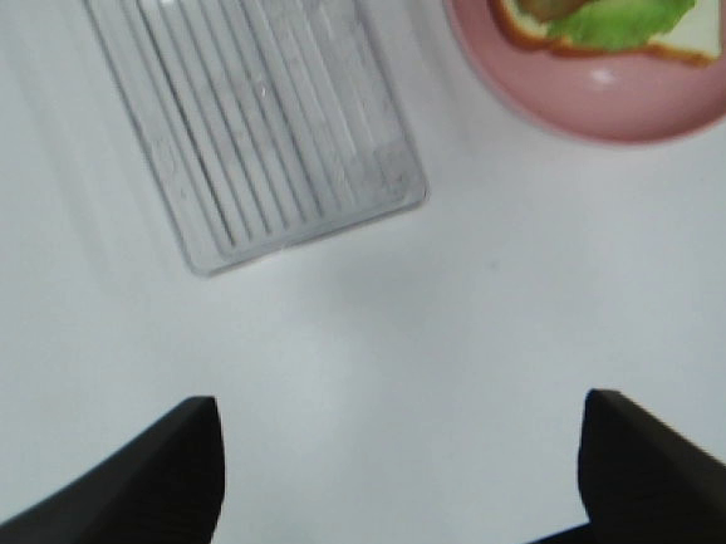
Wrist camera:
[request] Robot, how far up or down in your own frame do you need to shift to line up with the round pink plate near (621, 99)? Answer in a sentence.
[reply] The gripper-frame vertical offset from the gripper line to the round pink plate near (621, 99) comes out to 3.8 cm up.
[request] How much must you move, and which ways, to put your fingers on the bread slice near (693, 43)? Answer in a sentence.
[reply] Getting the fingertips onto the bread slice near (693, 43) requires moving 17.0 cm right, 6.9 cm up and 27.3 cm forward.
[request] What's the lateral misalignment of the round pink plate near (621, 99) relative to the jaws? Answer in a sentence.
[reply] To be in line with the round pink plate near (621, 99), the fingertips should slide 13.6 cm right.
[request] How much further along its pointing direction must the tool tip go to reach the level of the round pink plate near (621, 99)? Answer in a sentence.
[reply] Along where the gripper points, the separation between its tips and the round pink plate near (621, 99) is 28.1 cm.
